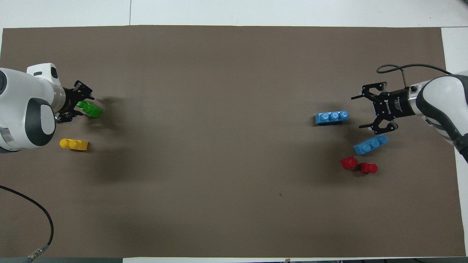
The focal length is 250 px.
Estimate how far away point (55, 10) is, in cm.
92.2
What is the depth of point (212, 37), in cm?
89.6
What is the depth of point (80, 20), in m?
0.91
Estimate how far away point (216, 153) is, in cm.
84.7
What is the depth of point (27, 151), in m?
0.85
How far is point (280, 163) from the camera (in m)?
0.84
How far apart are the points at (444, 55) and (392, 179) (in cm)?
47.9
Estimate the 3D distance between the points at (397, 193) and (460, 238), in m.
0.24
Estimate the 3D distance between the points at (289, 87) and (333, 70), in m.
0.17
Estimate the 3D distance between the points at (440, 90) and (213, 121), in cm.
60.5
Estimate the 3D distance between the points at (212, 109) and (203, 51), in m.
0.21
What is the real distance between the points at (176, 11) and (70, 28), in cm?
38.3
